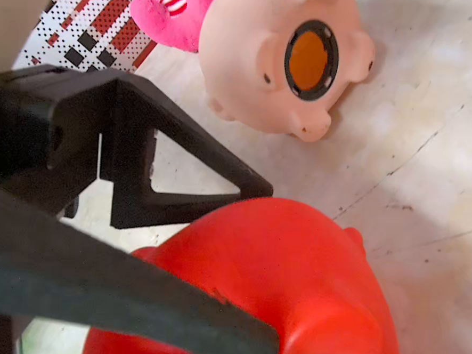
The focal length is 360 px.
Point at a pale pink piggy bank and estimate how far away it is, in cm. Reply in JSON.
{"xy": [285, 45], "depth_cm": 20.6}
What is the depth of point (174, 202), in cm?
17.6
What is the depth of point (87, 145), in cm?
13.9
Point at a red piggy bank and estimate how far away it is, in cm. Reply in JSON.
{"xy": [264, 254], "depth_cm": 11.1}
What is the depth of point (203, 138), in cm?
16.0
